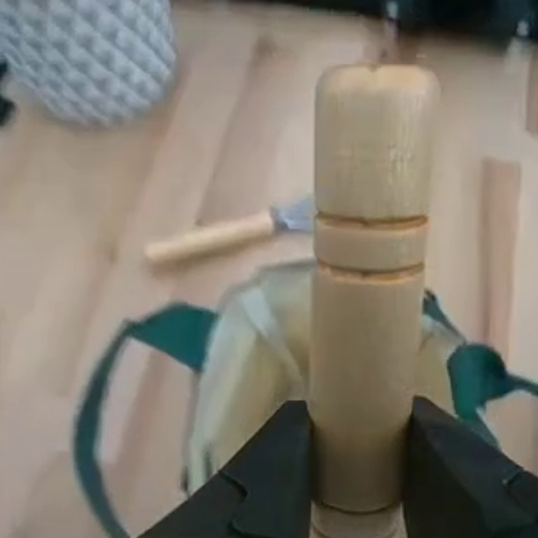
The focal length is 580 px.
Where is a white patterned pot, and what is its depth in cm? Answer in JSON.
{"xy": [84, 50], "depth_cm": 39.0}
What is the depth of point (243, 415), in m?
0.279
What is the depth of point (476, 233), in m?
0.418
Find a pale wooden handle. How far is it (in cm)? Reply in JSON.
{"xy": [233, 233], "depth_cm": 40.4}
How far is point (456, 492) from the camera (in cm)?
7.3
